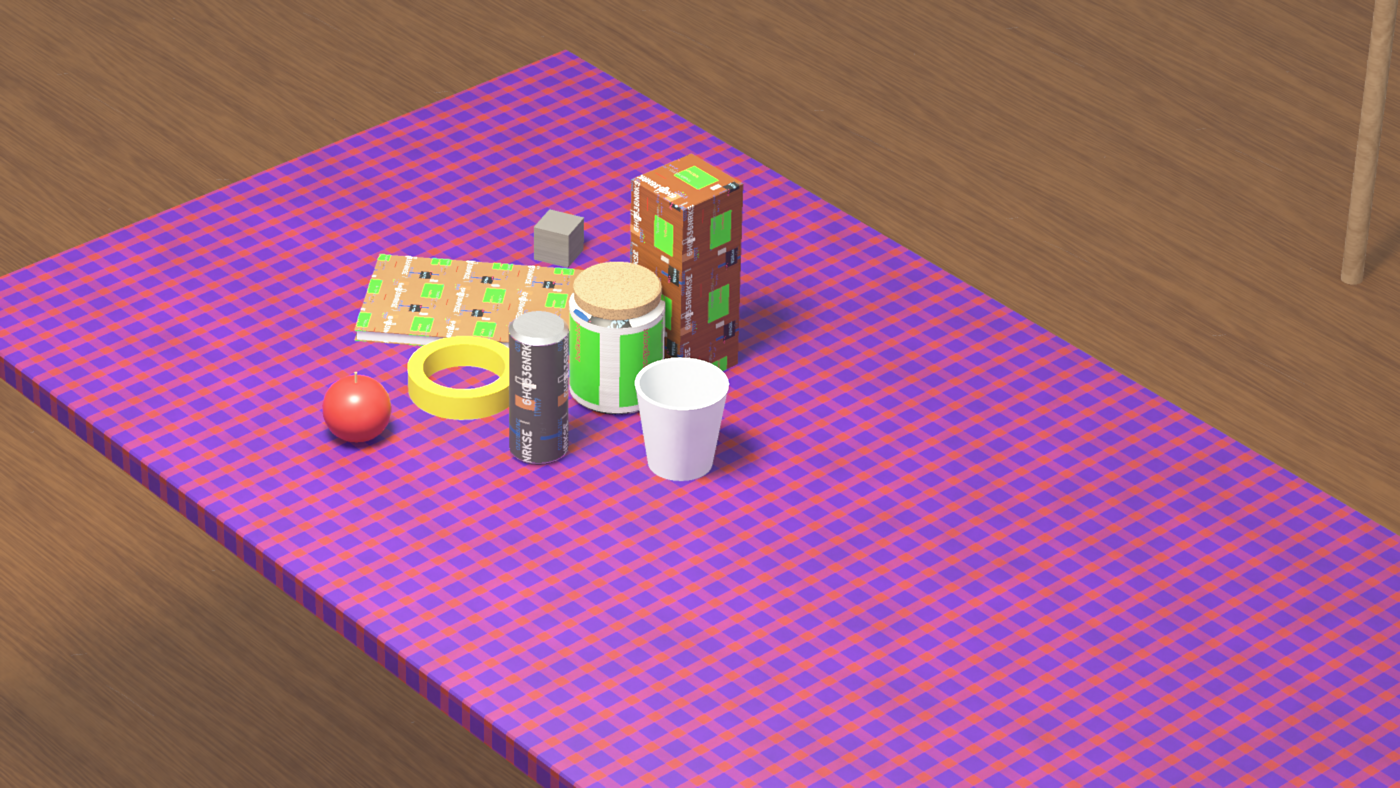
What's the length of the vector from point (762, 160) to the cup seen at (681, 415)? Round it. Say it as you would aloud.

one hundred ninety-eight centimetres

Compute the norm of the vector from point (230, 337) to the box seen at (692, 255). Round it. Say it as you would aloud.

forty-six centimetres

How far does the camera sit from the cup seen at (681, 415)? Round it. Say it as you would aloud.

three hundred sixty-nine centimetres

